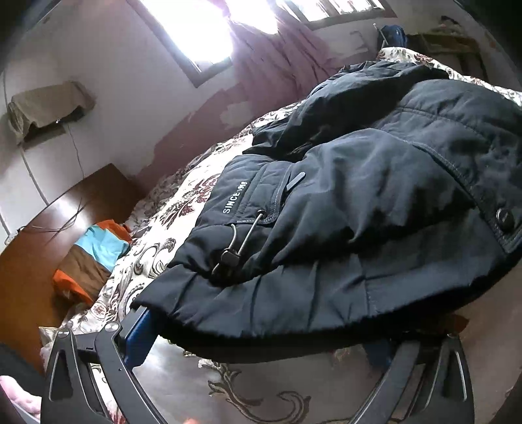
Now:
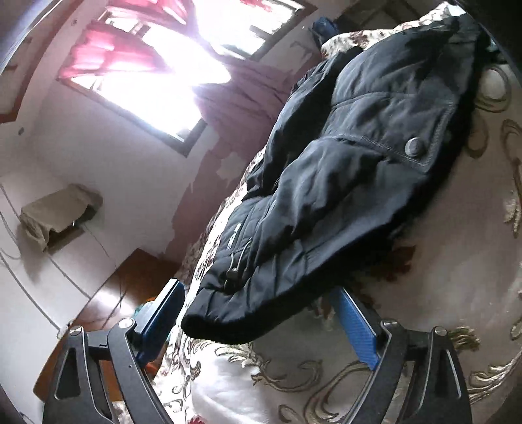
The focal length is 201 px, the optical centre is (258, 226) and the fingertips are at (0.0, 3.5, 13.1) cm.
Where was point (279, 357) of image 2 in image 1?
[253, 373]
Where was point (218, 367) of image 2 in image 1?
[166, 358]
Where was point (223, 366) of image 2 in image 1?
[173, 359]
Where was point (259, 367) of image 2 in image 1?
[222, 375]
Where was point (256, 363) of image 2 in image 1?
[218, 368]
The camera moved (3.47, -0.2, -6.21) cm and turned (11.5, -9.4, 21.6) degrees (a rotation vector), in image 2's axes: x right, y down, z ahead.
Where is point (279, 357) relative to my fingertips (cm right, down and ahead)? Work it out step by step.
Match in image 1: (253, 373)
Lens distortion: too large to triangulate
Depth by eye ≈ 14.4 cm
Right of the camera ≈ 1.8 cm
Down from the camera ≈ 11.1 cm
Offset = (right, down, depth) − fingertips = (1.8, 11.1, 14.4) − (0.0, 3.5, 13.1) = (1.8, 7.6, 1.3) cm
Between the fingers? no
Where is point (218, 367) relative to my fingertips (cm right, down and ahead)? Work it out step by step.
Match in image 1: (166, 358)
Lens distortion: too large to triangulate
Depth by eye ≈ 16.3 cm
Right of the camera ≈ -4.0 cm
Down from the camera ≈ 14.1 cm
Offset = (right, down, depth) − fingertips = (-4.0, 14.1, 16.3) − (0.0, 3.5, 13.1) = (-4.0, 10.6, 3.2) cm
Between the fingers? no
